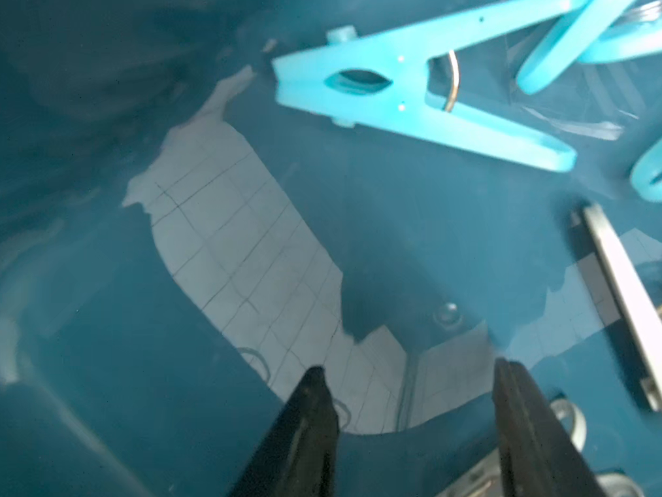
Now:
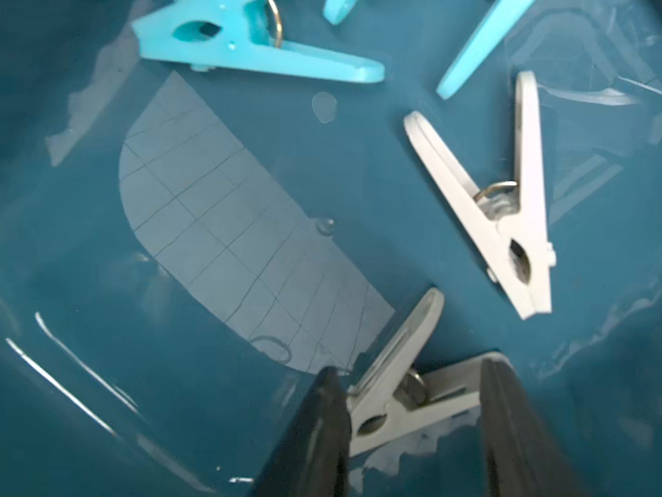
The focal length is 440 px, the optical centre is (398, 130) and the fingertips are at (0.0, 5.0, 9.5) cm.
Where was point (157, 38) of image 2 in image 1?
[303, 83]
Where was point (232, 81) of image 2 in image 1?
[369, 140]
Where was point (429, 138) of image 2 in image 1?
[610, 239]
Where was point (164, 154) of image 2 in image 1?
[269, 215]
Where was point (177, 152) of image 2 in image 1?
[286, 215]
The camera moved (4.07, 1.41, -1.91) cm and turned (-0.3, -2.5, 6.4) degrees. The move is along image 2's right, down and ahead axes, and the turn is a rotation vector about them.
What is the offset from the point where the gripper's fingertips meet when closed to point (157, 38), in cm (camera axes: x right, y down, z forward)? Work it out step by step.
Match in image 1: (303, 83)
Lens distortion: small
Corrected for the turn = (303, 83) rotated by (0.3, 2.5, -6.4) degrees = (318, 91)
Disparity in x = 318 − 157 = 161 px
Pixels from centre = 318 − 398 = -80 px
Depth = (focal length × move right − pixels from centre × move ahead) ÷ disparity = (440 × 4.07 − (-80) × (-1.91)) ÷ 161 = (1790.8 − 152.8) ÷ 161 = 1638 ÷ 161 = 10.2 cm
Right of the camera = (x − centre x) × depth ÷ focal length = (157 − 398) × 10.2 ÷ 440 = -5.6 cm
Down from the camera = (y − centre y) × depth ÷ focal length = (38 − 130) × 10.2 ÷ 440 = -2.1 cm
From the fingertips = (right, down, depth) − fingertips = (-5.6, -2.1, 10.2) − (0.0, 5.0, 9.5) = (-5.6, -7.1, 0.7) cm
Between the fingers? no
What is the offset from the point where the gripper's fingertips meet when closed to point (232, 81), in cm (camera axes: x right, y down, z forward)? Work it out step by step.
Match in image 1: (369, 140)
Lens distortion: small
Corrected for the turn = (369, 140) rotated by (0.3, 2.5, -6.4) degrees = (389, 140)
Disparity in x = 389 − 232 = 157 px
Pixels from centre = 389 − 398 = -9 px
Depth = (focal length × move right − pixels from centre × move ahead) ÷ disparity = (440 × 4.07 − (-9) × (-1.91)) ÷ 157 = (1790.8 − 17.19) ÷ 157 = 1773.61 ÷ 157 = 11.3 cm
Right of the camera = (x − centre x) × depth ÷ focal length = (232 − 398) × 11.3 ÷ 440 = -4.3 cm
Down from the camera = (y − centre y) × depth ÷ focal length = (81 − 130) × 11.3 ÷ 440 = -1.3 cm
From the fingertips = (right, down, depth) − fingertips = (-4.3, -1.3, 11.3) − (0.0, 5.0, 9.5) = (-4.3, -6.3, 1.8) cm
Between the fingers? no
